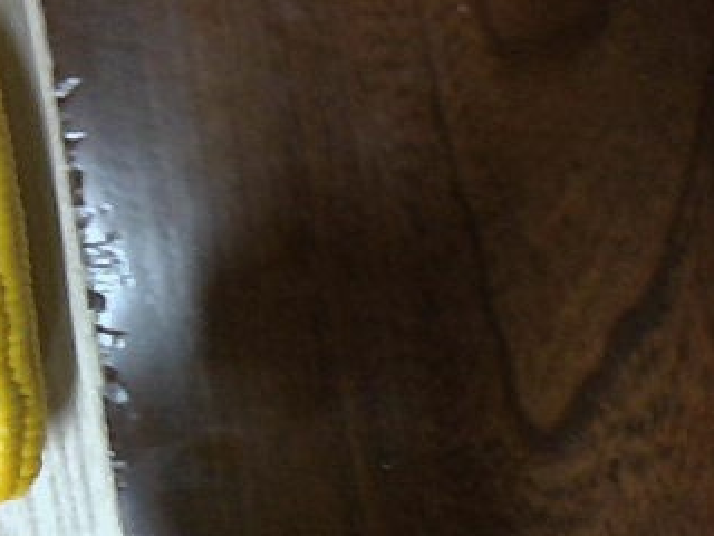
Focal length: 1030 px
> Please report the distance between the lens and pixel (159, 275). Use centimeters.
~22.5 cm
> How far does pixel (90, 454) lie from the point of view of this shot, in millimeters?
~322 mm
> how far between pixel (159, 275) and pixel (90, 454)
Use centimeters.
~12.0 cm
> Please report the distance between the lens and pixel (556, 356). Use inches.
~9.2 in
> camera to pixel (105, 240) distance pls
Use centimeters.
~22.2 cm
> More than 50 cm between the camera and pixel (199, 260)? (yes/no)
no
